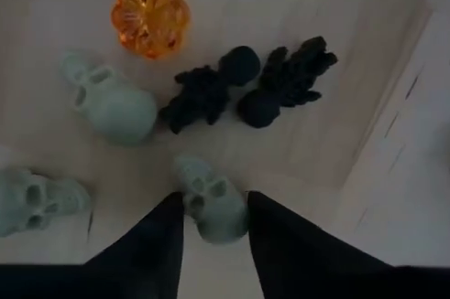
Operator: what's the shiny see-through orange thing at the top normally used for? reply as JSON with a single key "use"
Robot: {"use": "decoration"}
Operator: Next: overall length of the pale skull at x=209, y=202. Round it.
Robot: approx. 3cm
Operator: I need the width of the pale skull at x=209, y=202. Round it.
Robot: approx. 2cm
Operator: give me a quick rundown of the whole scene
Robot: A dim, slightly blurry view looks down on a pale, wood-like surface with small Halloween-style items on it. There are three pale skulls, two dark figurines with round ends, and a translucent orange pumpkin-like piece at the top. The black gripper fingers come in from the bottom, on either side of one of the skulls.
